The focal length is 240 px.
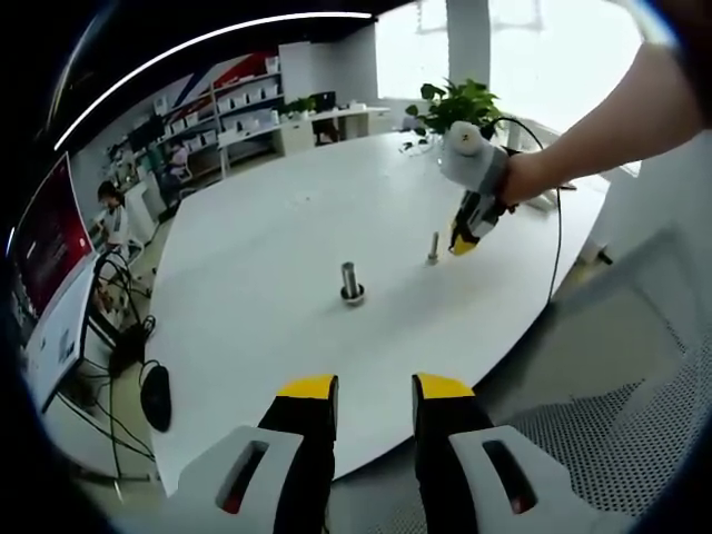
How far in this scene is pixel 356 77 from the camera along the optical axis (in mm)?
3521

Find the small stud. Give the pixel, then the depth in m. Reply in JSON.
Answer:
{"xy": [433, 250], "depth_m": 0.393}

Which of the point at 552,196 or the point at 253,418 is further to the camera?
the point at 552,196

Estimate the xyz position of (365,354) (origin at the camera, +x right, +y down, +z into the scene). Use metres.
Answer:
(-0.006, 0.107, 0.291)

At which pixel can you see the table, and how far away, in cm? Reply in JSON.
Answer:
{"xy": [279, 256], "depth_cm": 44.6}

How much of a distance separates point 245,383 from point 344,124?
371.5 centimetres

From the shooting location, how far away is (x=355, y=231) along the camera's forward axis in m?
0.488

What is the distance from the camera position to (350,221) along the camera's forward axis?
0.520m

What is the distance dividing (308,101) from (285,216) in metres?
3.074

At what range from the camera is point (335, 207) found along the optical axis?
1.882 feet

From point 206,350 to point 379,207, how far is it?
482 mm

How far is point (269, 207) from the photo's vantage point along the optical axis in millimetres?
612

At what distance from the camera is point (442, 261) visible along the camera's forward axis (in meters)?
0.408

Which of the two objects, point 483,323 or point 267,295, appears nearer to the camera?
point 483,323

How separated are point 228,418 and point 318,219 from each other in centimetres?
45.0

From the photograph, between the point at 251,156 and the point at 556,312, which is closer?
the point at 556,312

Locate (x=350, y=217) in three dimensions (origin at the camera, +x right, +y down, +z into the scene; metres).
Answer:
(-0.044, -0.124, 0.532)

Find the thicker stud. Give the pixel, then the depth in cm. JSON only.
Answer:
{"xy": [352, 283], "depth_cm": 32.5}

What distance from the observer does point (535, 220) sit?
0.506 meters

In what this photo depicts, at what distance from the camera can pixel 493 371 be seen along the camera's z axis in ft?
0.840
